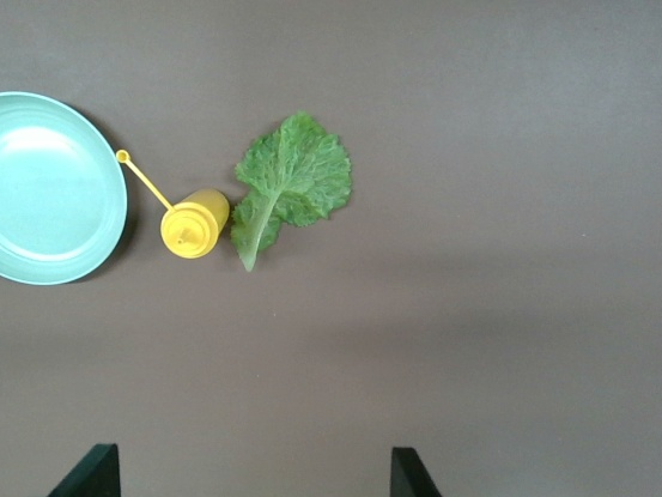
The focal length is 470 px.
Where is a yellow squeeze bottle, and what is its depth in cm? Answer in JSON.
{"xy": [193, 224], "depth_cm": 37.4}
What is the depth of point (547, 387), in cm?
60.5
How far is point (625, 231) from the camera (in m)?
0.548
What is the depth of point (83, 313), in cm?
54.8
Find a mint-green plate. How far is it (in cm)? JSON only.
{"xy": [28, 182], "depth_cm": 49.8}
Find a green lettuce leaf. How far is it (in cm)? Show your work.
Position in the image: (293, 168)
Endpoints: (234, 217), (341, 146)
Span in pixels = sqrt((341 - 234)^2 + (217 - 146)^2) = 128 px
Real span: about 14.0 cm
Depth = focal length * real span / span in pixels = 470 * 14.0 / 128 = 51.4 cm
